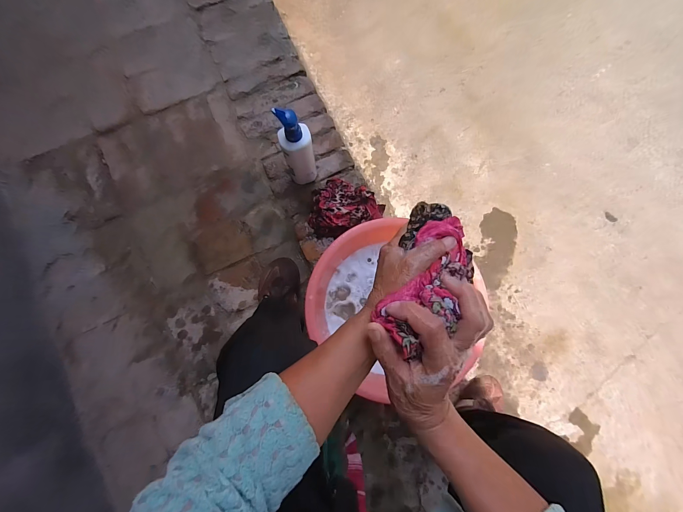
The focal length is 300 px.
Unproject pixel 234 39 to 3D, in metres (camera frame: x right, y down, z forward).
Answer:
(-0.302, -0.613, 0.844)

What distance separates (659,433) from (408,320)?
1021 mm

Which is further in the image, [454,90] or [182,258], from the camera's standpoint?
[454,90]

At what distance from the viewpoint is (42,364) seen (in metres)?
0.614

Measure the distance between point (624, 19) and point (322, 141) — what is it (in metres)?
1.080

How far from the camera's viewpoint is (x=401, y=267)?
0.290 metres

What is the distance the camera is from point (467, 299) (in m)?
0.250

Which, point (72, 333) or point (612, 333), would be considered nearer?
point (72, 333)

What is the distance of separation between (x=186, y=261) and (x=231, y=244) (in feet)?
0.400

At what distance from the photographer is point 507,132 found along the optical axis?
915 millimetres

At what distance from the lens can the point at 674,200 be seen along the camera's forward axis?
0.888 m

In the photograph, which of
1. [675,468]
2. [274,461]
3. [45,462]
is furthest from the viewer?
[675,468]

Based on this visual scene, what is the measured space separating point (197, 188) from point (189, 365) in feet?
1.464

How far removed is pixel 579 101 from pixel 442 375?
3.637 feet

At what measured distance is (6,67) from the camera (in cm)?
77.5

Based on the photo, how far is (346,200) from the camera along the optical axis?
2.391 feet

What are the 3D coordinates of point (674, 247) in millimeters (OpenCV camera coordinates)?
(969, -24, 867)

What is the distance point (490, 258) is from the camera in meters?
0.851

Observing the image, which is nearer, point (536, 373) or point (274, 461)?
point (274, 461)

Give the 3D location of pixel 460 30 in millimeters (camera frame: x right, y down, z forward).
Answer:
(380, -721, 953)

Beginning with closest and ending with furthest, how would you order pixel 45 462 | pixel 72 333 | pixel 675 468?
pixel 45 462, pixel 72 333, pixel 675 468

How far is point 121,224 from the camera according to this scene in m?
0.764

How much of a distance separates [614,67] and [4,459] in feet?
5.862
